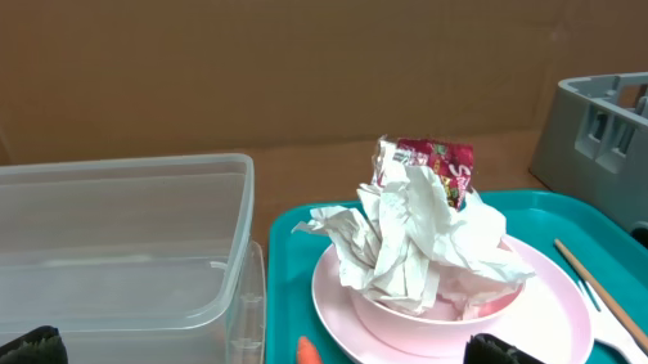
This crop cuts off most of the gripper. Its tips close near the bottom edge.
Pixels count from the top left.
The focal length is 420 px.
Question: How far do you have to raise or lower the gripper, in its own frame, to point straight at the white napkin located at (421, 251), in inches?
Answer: 2.7 in down.

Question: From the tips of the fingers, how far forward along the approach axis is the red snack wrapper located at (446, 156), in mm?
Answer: 211 mm.

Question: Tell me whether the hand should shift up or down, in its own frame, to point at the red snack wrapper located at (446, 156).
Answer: Down.

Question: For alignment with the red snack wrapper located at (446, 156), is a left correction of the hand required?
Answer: No.

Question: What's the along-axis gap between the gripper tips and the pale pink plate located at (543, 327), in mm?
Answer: 142 mm.

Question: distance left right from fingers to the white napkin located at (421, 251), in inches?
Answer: 3.8 in to the right.

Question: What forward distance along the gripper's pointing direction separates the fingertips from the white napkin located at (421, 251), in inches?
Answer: 5.8 in.

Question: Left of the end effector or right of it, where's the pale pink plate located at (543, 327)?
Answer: Right.

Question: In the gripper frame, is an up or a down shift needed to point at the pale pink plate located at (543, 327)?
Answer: Down.

